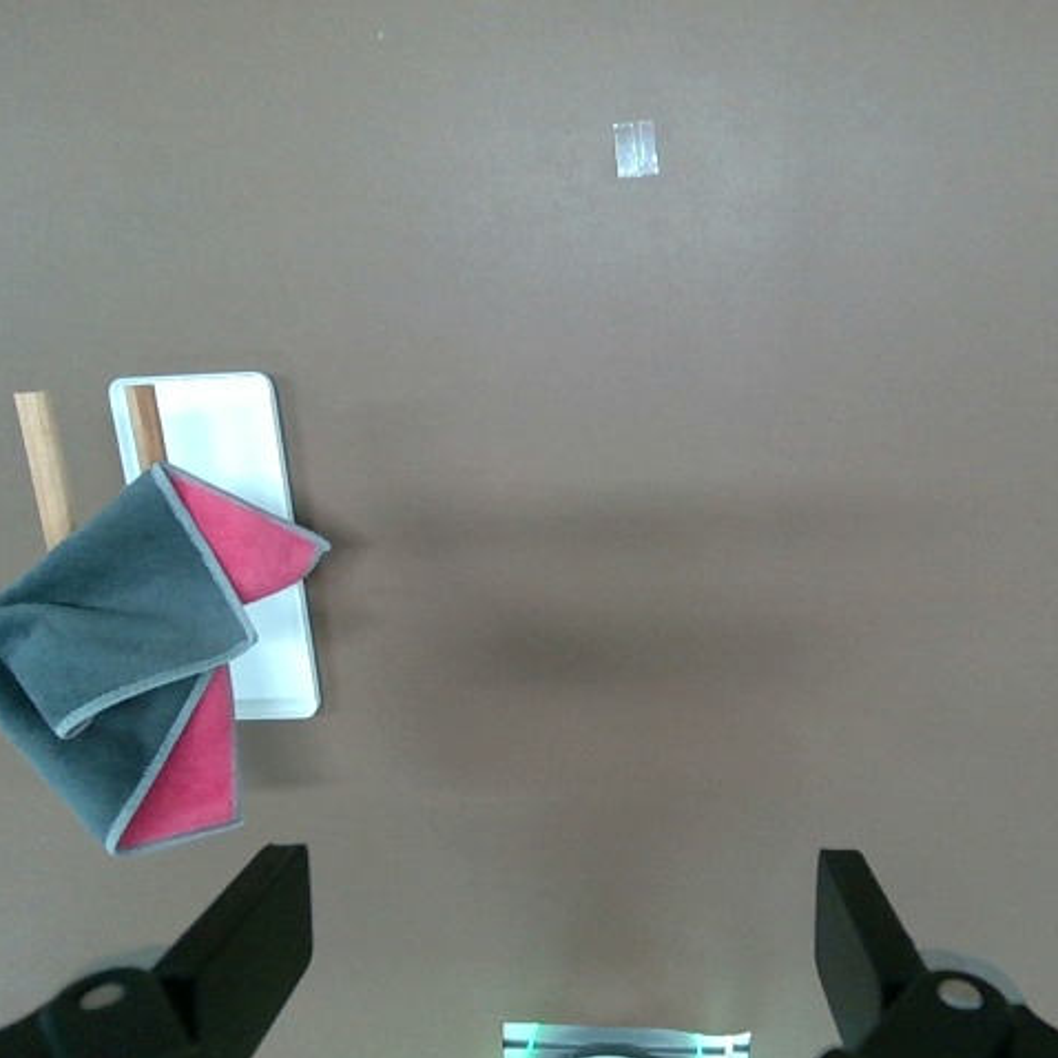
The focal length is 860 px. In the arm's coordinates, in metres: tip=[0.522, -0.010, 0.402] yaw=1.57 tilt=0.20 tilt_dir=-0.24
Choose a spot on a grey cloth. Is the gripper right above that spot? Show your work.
Grey cloth: pixel (91, 658)
Where the gripper would land: (635, 459)
Gap right in the image ~ -0.267 m
Gap up in the image ~ -0.065 m
Image right, in the arm's axes = (cos(yaw), sin(yaw)) = (cos(1.57), sin(1.57)) = (0.001, 1.000)
Image up, in the arm's axes = (-sin(yaw), cos(yaw)) = (-1.000, 0.001)
Move = gap right * image right + gap up * image up = -0.267 * (0.001, 1.000) + (-0.065) * (-1.000, 0.001) = (0.065, -0.267) m
Target = tip + move = (0.522, -0.010) + (0.065, -0.267) = (0.587, -0.277) m
Distance to move = sqrt(0.065**2 + (-0.267)**2) = 0.275 m
Lined up (within 0.02 m)? 0.275 >= 0.02, so no
